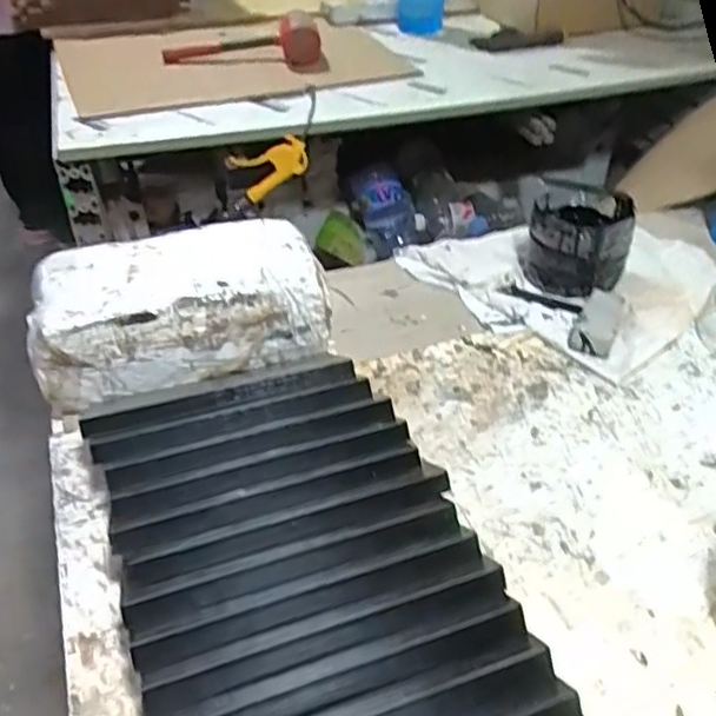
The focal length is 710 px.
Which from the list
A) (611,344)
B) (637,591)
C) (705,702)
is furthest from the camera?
(611,344)

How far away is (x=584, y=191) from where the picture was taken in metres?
0.743

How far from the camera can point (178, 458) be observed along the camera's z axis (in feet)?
1.572

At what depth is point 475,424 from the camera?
597 millimetres

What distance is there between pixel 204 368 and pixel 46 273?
154 millimetres

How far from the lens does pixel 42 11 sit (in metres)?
1.634

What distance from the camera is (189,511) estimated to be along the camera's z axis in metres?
0.445

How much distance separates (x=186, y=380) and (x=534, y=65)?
1073 mm

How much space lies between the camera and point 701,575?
49.1 centimetres

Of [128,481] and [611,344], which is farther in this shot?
[611,344]

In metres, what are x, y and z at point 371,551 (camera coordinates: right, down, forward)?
(0.008, 0.115, 0.422)

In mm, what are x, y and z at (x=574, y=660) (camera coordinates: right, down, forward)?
(134, 188, 441)

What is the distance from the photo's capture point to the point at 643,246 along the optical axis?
81.3 cm

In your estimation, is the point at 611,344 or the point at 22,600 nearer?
the point at 611,344

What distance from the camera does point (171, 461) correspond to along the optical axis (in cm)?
47.7

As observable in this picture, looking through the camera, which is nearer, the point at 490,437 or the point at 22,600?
the point at 490,437

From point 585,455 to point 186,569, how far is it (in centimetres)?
32.9

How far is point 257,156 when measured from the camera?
1209mm

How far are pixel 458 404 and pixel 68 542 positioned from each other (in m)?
0.325

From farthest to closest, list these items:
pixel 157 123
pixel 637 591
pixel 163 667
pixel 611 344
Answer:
pixel 157 123
pixel 611 344
pixel 637 591
pixel 163 667

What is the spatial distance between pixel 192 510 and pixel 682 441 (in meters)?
0.399

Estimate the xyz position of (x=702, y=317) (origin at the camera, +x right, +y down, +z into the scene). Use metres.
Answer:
(0.340, -0.040, 0.700)

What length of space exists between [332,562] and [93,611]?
0.170m
